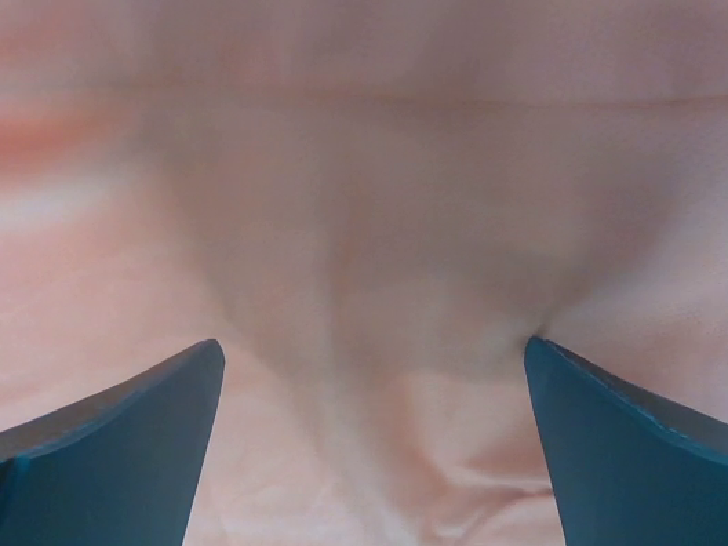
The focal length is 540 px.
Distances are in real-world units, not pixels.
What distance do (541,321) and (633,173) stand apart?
0.047 m

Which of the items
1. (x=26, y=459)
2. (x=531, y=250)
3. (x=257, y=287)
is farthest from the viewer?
(x=257, y=287)

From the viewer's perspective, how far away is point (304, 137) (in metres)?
0.130

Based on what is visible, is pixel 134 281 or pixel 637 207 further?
pixel 134 281

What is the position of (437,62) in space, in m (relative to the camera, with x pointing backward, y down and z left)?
(-0.115, -0.045, -0.016)

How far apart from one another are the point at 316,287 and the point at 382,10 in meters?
0.076

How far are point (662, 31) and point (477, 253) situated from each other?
0.203ft

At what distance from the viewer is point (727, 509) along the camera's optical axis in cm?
6.2

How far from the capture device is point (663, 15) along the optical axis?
0.336 ft

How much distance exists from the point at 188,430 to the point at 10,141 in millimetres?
94

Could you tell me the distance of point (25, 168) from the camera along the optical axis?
0.498 ft

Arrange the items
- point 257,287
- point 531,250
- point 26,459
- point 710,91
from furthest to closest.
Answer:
point 257,287
point 531,250
point 710,91
point 26,459

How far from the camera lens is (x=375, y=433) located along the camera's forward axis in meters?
0.188

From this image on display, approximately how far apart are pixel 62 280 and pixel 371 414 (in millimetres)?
111

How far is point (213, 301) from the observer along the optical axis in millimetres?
168

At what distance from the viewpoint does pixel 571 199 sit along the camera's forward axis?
12.7cm

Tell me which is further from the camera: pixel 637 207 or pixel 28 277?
pixel 28 277

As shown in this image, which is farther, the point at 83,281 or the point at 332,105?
the point at 83,281

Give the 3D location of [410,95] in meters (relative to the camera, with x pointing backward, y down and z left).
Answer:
(-0.120, -0.039, -0.010)

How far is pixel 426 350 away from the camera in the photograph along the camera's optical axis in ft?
0.531

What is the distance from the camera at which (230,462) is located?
0.705 ft

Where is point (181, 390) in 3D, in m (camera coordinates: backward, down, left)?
(-0.119, 0.026, 0.041)

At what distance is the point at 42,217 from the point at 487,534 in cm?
19.3
